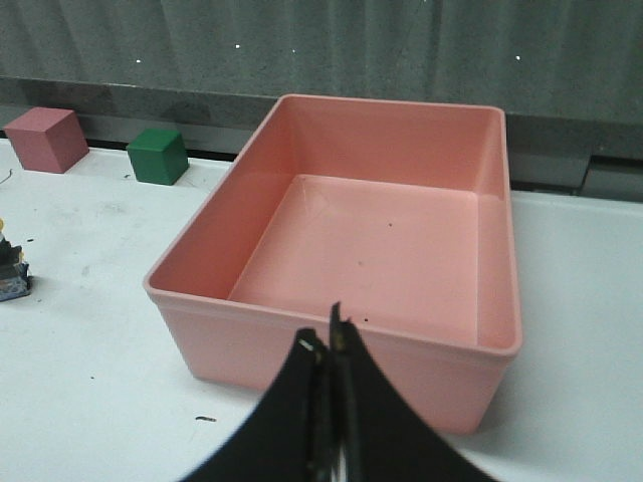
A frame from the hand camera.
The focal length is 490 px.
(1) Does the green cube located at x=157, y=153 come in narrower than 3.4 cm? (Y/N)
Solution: N
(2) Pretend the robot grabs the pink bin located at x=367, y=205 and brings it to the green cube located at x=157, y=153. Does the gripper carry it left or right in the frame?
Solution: left
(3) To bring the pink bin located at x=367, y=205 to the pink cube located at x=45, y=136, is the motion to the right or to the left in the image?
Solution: left
